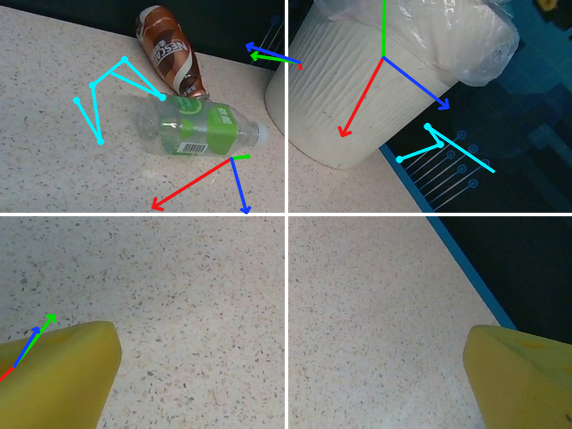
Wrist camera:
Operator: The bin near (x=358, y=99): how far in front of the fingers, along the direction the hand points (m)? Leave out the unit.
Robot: 0.434
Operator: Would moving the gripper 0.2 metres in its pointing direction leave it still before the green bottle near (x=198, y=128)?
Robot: yep
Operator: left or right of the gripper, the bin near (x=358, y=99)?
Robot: right
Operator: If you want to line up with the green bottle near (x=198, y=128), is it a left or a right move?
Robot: left
